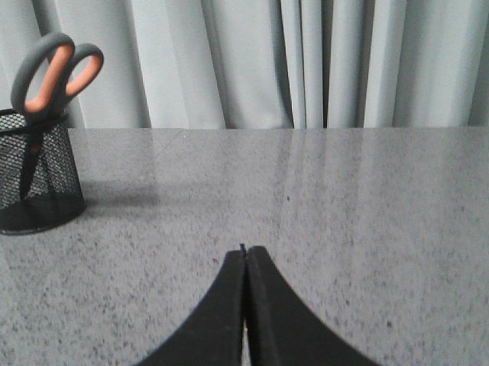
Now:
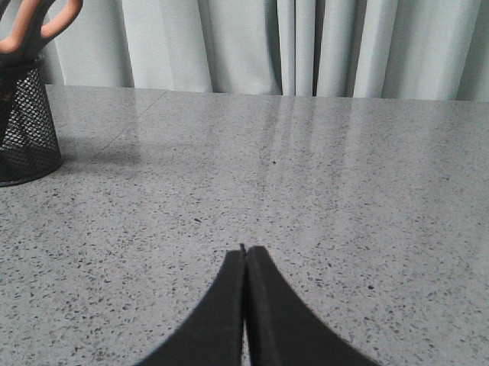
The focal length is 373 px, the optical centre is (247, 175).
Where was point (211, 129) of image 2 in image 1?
[225, 166]
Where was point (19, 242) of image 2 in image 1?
[46, 288]
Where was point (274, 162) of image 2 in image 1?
[288, 198]
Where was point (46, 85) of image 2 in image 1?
[69, 131]
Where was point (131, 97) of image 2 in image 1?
[148, 138]
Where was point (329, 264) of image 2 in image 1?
[347, 301]
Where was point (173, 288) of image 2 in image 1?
hidden
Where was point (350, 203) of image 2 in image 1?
[365, 237]
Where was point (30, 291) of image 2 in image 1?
[59, 338]
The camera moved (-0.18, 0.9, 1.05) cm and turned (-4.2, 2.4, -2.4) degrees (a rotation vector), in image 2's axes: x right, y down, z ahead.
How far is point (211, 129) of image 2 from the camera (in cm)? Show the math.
Match in image 1: (225, 166)
Lens distortion: small
Corrected for the turn = (225, 166) rotated by (4.2, -2.4, 2.4) degrees = (210, 137)
Parallax in y = 137 - 129 = 8 px, too small to triangulate
Depth ~ 44.9 cm
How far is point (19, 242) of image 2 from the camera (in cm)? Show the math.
Match in image 1: (46, 288)
Lens distortion: small
Corrected for the turn = (46, 288) rotated by (4.2, -2.4, 2.4) degrees = (25, 252)
Parallax in y = 252 - 242 = 10 px
Pixels from centre = 252 - 175 = 77 px
Depth = (focal length * move down - pixels from centre * move ahead) / parallax = (373 * 0.9 - 77 * 1.05) / 10 = (335.7 - 80.85) / 10 = 254.85 / 10 = 25.5 cm
